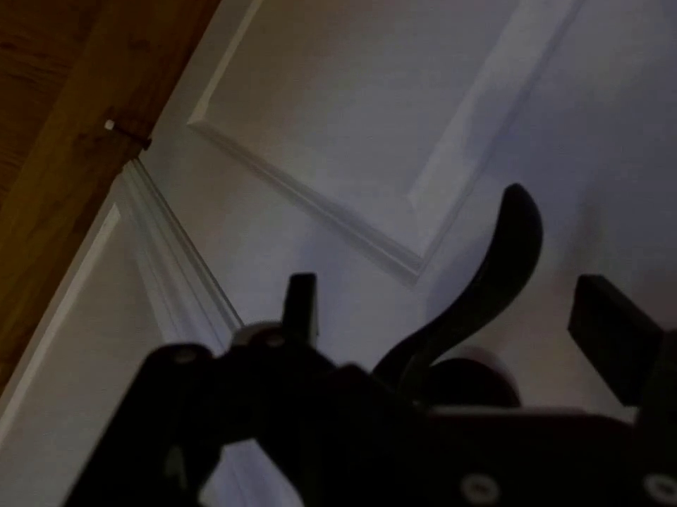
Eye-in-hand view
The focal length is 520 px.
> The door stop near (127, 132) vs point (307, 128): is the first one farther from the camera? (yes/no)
Yes
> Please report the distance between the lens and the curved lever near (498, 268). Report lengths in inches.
7.3 in
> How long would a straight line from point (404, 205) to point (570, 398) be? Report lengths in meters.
0.163 m
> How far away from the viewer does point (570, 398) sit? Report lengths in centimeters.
20.8 cm
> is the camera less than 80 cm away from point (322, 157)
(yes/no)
Yes
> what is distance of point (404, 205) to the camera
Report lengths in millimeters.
333 mm
